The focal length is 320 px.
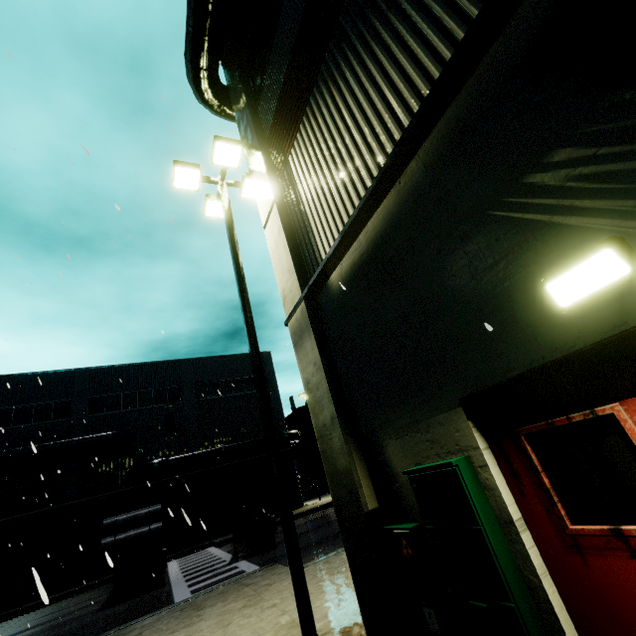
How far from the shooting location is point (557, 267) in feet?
7.61

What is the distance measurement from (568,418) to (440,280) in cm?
156

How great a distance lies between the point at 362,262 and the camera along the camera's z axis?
14.5ft

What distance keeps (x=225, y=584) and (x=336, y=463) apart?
25.8ft

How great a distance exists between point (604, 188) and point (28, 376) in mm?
34006

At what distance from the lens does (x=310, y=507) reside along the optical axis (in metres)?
25.6

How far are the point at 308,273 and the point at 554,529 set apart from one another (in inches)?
185

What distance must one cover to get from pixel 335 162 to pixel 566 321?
3.92 m

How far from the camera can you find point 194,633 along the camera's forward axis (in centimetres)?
639

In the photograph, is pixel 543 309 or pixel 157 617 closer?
pixel 543 309

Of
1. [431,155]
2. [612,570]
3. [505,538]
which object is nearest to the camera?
[612,570]

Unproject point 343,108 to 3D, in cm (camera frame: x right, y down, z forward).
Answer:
(37, -309, 470)

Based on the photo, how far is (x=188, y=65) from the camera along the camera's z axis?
30.7ft

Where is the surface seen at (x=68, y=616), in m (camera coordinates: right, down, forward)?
(-10.35, 12.37, 13.17)

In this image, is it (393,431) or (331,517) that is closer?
(393,431)

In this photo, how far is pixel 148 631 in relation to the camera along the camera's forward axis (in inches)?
289

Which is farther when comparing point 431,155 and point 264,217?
point 264,217

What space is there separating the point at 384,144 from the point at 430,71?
2.78ft

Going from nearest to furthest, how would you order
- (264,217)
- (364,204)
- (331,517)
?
1. (364,204)
2. (264,217)
3. (331,517)

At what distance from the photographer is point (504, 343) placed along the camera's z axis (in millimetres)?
2691

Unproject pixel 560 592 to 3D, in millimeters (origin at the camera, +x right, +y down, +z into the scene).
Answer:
(1898, 2147, 2484)

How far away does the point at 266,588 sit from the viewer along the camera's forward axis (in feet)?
25.8

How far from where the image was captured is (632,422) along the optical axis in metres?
2.07
